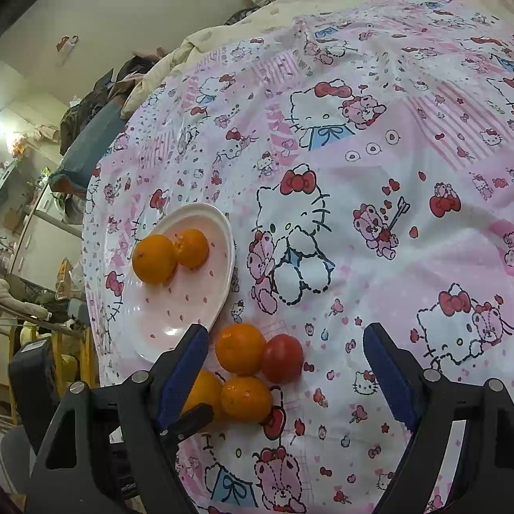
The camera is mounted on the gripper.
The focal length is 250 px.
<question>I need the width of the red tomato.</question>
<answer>approximately 2.9 centimeters</answer>
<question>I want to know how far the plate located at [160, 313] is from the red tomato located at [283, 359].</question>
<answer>approximately 19.3 centimeters</answer>
